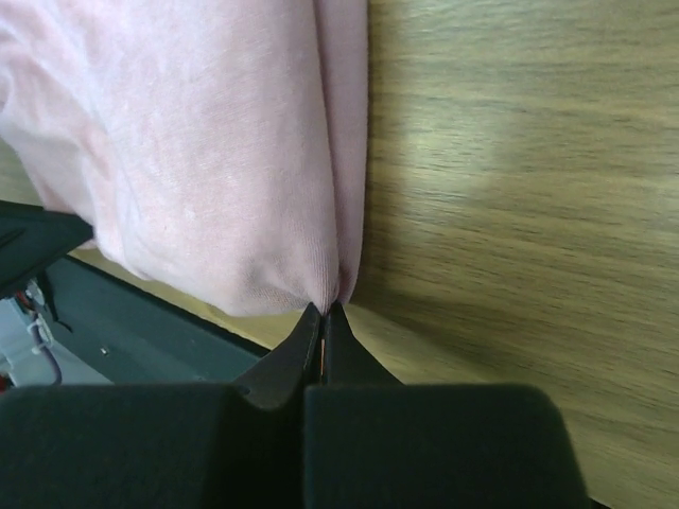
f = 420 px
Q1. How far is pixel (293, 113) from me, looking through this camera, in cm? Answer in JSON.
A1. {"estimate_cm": 11.6}

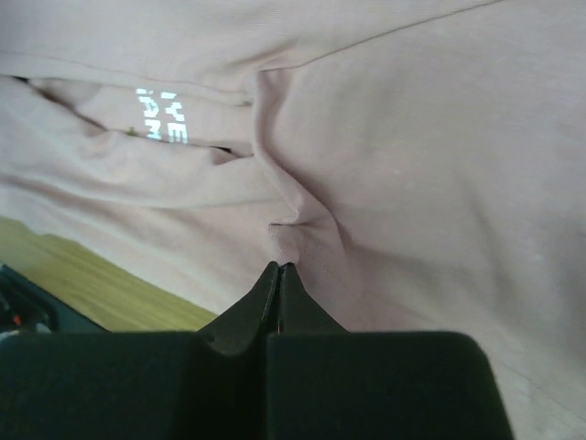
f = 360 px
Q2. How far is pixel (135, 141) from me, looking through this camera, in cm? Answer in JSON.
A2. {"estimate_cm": 22.3}

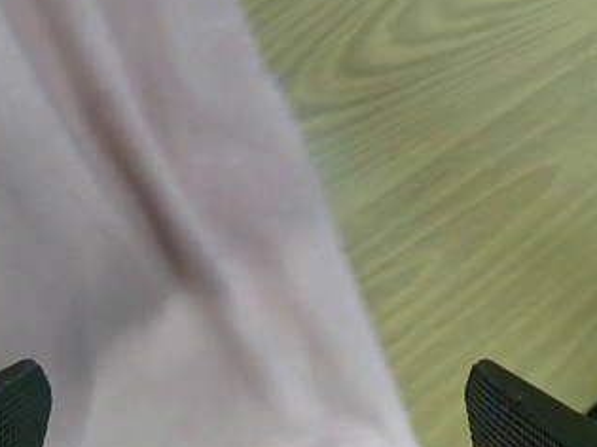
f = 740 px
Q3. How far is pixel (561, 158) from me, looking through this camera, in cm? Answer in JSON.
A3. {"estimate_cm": 27.9}

